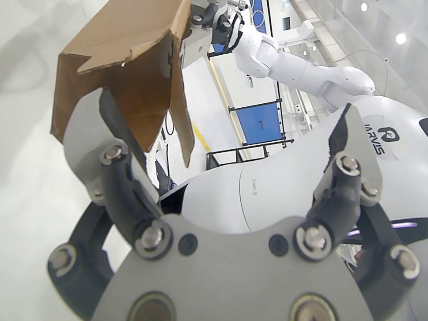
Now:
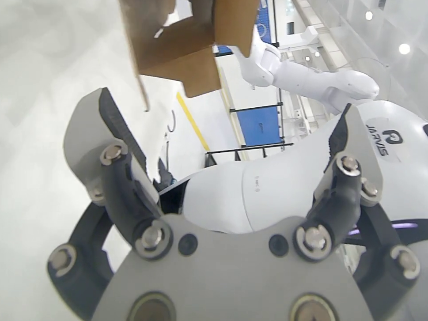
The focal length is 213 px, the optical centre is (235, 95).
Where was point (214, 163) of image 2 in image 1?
[215, 163]
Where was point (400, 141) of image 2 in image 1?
[396, 138]
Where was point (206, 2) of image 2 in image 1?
moved
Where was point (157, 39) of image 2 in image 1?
moved
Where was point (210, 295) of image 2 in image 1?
on the gripper
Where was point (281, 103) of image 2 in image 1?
[280, 100]
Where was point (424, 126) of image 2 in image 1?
[420, 122]
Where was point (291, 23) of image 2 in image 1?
[287, 18]
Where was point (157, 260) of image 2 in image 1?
on the gripper
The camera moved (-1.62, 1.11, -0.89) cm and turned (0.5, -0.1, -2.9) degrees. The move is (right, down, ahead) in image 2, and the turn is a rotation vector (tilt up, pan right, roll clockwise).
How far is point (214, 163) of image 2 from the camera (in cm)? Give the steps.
Same point in image 1: (215, 163)
Lens distortion: small
Without the rotation = (215, 163) rotated by (-0.5, 0.1, 2.9) degrees = (212, 164)
Shift in x = 212 − 214 = -2 px, too small to triangulate
Estimated depth ≈ 270.4 cm
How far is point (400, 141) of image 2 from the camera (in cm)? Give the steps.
Same point in image 1: (396, 138)
Lens distortion: too large to triangulate
Estimated depth ≈ 37.5 cm
